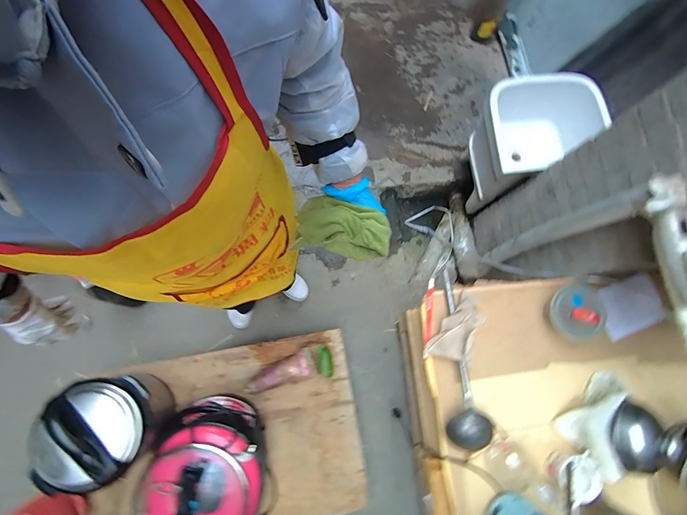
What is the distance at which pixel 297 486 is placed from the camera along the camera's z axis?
1135mm

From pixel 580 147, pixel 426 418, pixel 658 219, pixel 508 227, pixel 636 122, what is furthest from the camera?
pixel 508 227

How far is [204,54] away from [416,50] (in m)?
1.800

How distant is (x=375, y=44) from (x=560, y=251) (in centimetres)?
136.9

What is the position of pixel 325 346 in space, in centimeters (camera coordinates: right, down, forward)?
(-6.8, 33.7, 123.4)

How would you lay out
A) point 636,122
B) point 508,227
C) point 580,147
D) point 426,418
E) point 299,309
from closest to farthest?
point 636,122, point 580,147, point 426,418, point 508,227, point 299,309

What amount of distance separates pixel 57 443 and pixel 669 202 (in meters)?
1.521

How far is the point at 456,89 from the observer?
5.479 feet

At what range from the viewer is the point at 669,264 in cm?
68.1

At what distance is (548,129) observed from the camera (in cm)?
124.0

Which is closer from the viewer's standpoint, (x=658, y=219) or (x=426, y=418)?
(x=658, y=219)

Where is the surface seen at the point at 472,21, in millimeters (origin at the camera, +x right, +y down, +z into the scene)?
(657, -1204, 1666)

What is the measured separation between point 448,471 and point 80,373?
1.434 m

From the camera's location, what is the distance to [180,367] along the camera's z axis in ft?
3.966

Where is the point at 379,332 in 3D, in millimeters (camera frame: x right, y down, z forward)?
(154, 321, 1408)

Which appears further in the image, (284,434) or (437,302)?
(284,434)

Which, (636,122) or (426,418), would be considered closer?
(636,122)

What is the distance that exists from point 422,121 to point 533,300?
1016 mm

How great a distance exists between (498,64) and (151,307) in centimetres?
198.7

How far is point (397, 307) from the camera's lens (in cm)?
143.0

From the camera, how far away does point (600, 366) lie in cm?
93.9

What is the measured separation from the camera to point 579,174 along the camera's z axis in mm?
975

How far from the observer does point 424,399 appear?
1124 mm
